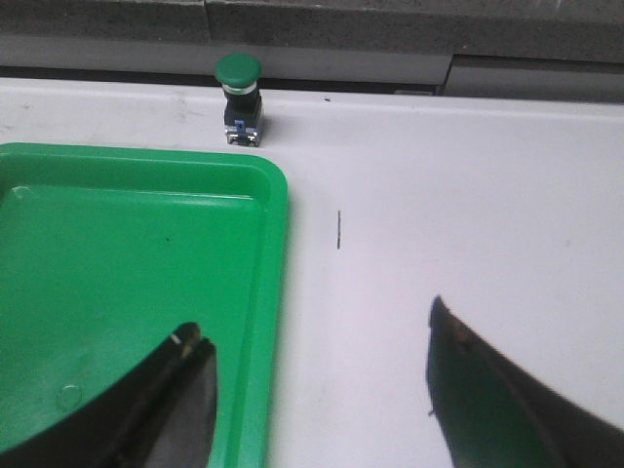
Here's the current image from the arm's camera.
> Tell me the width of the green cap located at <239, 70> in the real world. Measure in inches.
1.4 in.
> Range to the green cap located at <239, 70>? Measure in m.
0.387 m.
